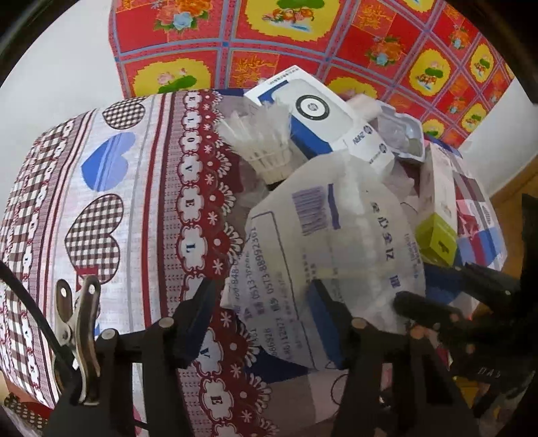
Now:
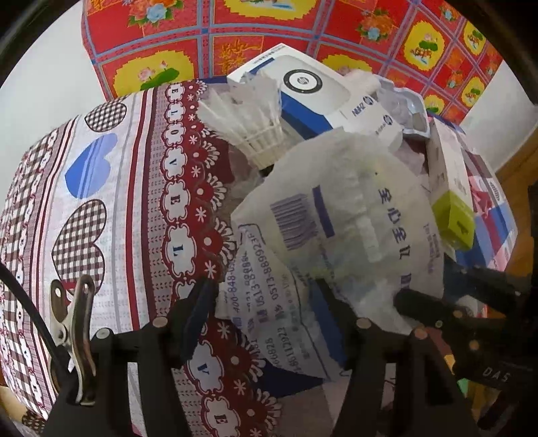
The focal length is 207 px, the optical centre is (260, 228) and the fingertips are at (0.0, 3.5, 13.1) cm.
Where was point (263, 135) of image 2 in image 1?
[273, 156]
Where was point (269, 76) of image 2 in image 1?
[283, 101]
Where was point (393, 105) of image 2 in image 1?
[392, 131]
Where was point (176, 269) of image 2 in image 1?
[188, 263]
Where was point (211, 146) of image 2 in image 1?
[224, 157]
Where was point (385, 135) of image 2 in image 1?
[379, 162]
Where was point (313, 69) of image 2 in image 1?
[322, 95]
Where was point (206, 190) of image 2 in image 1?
[218, 197]
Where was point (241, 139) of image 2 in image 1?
[254, 157]
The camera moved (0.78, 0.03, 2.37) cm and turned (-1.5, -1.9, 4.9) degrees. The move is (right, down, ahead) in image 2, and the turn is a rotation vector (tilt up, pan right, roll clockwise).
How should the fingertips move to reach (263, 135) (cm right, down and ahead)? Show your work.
In image 1: (273, 156)
Lens distortion: too large to triangulate
Depth by eye ≈ 12.1 cm
Right of the camera ≈ 0.2 cm
Down from the camera ≈ -5.9 cm
From the fingertips = (right, down, depth) − fingertips = (0.2, -5.9, 12.1) − (0.0, 3.5, 13.1) = (0.2, -9.4, -1.0) cm
Is that point where the fingertips would close? no
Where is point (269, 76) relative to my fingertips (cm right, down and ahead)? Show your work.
In image 1: (283, 101)
Lens distortion: too large to triangulate
Depth by eye ≈ 14.0 cm
Right of the camera ≈ 0.8 cm
Down from the camera ≈ -13.0 cm
From the fingertips = (right, down, depth) − fingertips = (0.8, -13.0, 14.0) − (0.0, 3.5, 13.1) = (0.8, -16.5, 0.9) cm
Is that point where the fingertips would close? no
